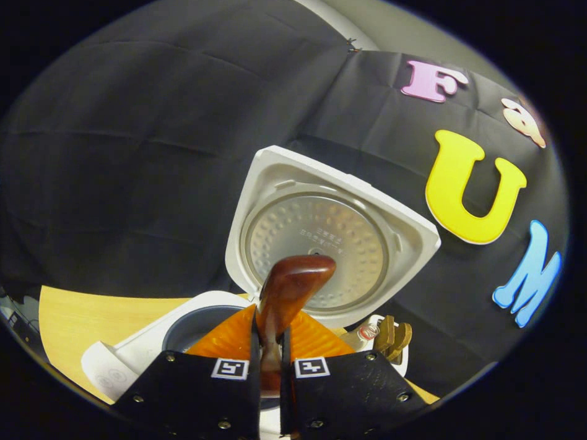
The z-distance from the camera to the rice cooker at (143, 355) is 167 millimetres.
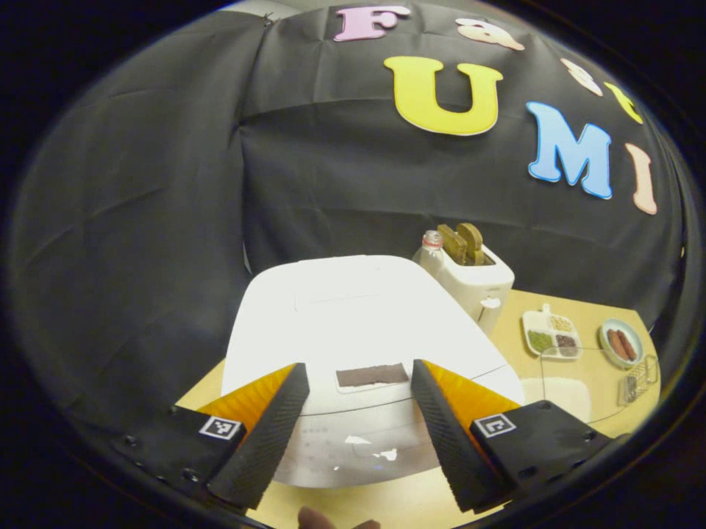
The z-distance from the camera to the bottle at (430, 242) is 415 millimetres.
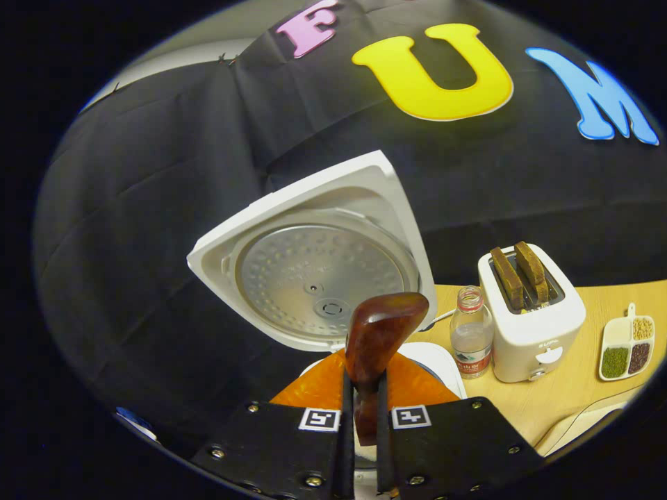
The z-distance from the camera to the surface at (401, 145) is 433 millimetres.
